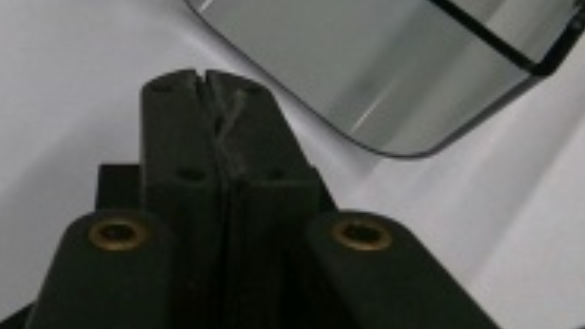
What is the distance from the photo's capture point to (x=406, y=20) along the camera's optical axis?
0.100 metres

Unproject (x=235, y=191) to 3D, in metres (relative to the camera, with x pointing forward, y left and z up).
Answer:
(0.084, 0.007, -0.003)

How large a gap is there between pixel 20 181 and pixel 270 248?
0.183ft

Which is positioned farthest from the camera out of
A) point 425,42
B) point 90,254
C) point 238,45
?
point 238,45

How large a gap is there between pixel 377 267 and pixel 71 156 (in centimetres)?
6.8

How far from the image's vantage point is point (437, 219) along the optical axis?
136mm

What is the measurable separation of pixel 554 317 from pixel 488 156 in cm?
3.1

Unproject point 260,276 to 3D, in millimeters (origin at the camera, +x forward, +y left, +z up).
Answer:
(85, 4, -13)

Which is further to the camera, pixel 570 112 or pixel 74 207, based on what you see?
pixel 570 112

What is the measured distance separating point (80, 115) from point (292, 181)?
0.186 ft

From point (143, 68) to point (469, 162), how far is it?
0.215 ft

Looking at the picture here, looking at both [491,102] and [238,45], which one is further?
[238,45]

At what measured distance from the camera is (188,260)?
8.3 cm

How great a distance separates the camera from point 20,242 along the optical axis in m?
0.113

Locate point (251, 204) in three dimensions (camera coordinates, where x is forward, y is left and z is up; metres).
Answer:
(0.082, 0.005, -0.005)

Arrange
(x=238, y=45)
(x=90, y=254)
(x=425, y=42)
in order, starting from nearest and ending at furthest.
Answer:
1. (x=90, y=254)
2. (x=425, y=42)
3. (x=238, y=45)

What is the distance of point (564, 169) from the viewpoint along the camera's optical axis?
0.484 ft

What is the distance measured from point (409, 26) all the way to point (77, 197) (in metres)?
0.062

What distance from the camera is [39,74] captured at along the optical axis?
0.406 ft

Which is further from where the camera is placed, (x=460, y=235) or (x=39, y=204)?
(x=460, y=235)

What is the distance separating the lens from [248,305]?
0.085m

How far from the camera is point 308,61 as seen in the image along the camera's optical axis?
0.124 meters

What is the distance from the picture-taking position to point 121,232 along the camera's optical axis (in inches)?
2.95
